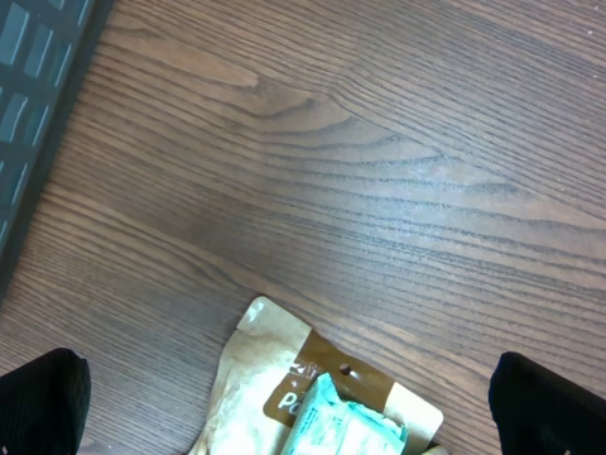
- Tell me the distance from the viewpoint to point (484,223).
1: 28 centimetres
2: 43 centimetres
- 1
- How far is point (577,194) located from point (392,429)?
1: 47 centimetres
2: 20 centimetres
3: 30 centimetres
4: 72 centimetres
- 2
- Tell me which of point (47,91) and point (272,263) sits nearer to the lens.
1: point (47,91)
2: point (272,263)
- 1
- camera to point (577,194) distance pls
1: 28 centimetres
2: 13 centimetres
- 1
